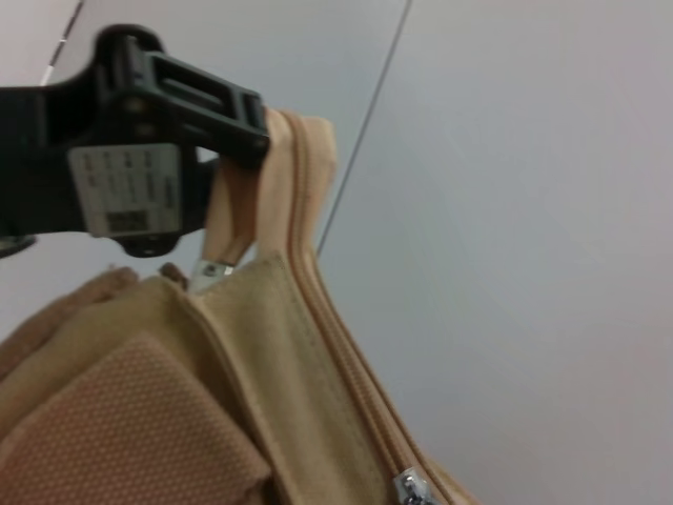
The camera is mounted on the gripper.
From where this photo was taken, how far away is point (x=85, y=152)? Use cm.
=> Approximately 19.4 centimetres.
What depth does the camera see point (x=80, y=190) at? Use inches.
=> It's 8.1 inches away.
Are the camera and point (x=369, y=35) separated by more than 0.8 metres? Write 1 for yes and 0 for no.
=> 0
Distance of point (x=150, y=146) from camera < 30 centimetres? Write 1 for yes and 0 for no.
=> 1
